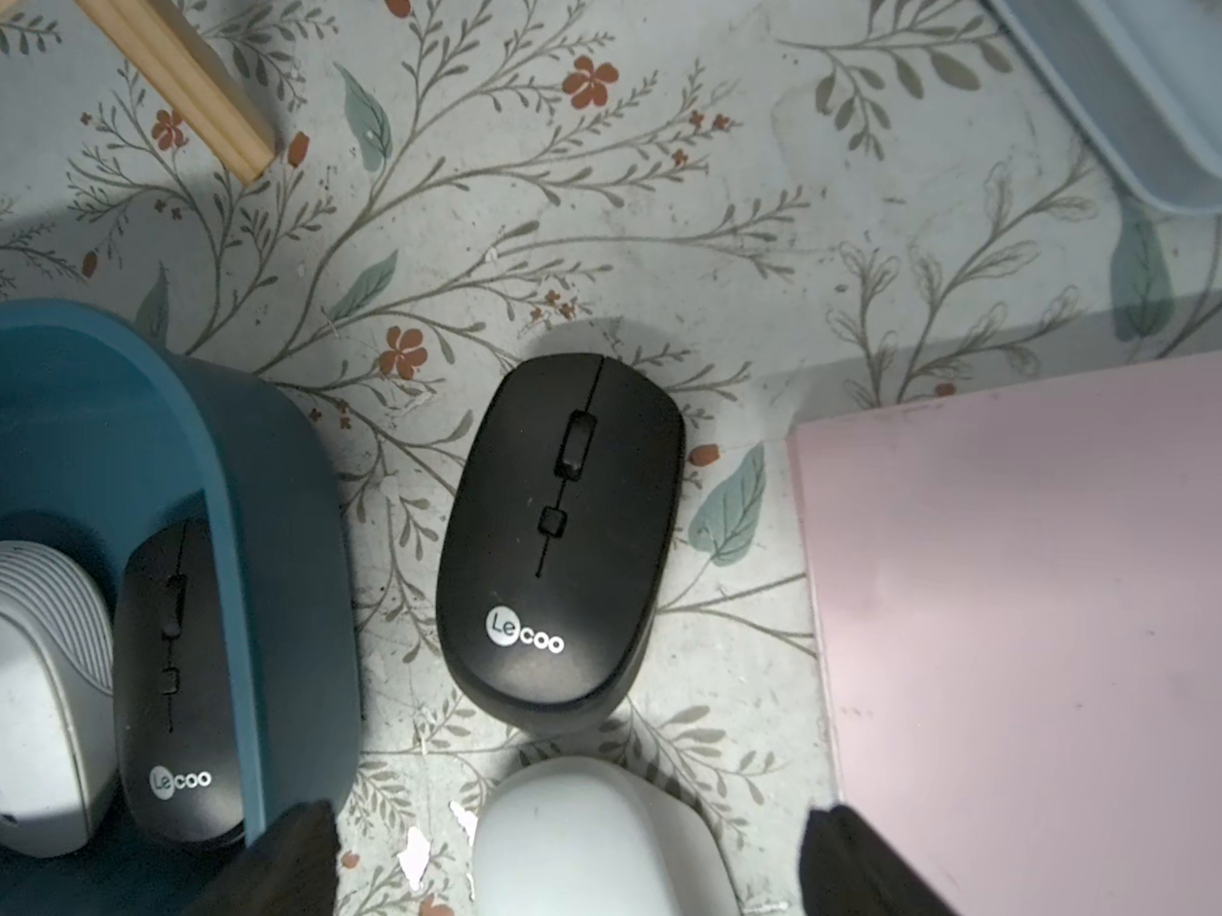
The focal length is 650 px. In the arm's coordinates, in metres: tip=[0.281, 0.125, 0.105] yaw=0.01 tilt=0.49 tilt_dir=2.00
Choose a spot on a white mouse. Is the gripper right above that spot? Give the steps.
White mouse: pixel (610, 914)
Where the gripper would land: (644, 666)
Gap right in the image ~ -0.007 m
Gap up in the image ~ -0.057 m
Image right, in the arm's axes = (cos(yaw), sin(yaw)) = (cos(0.01), sin(0.01)) = (1.000, 0.010)
Image up, in the arm's axes = (-sin(yaw), cos(yaw)) = (-0.010, 1.000)
Move = gap right * image right + gap up * image up = -0.007 * (1.000, 0.010) + (-0.057) * (-0.010, 1.000) = (-0.006, -0.057) m
Target = tip + move = (0.281, 0.125) + (-0.006, -0.057) = (0.275, 0.068) m
Distance to move = sqrt((-0.006)**2 + (-0.057)**2) = 0.057 m
Lined up (within 0.02 m)? 0.057 >= 0.02, so no
